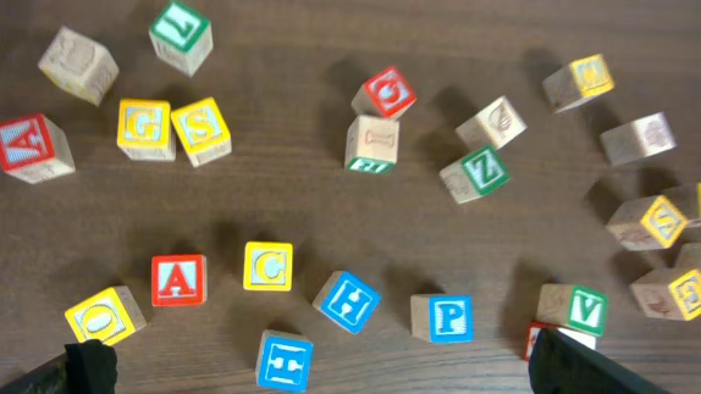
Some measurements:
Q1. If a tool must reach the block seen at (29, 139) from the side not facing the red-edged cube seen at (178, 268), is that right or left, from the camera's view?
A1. Left

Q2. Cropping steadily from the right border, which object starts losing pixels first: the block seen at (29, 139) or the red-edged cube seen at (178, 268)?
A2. The red-edged cube

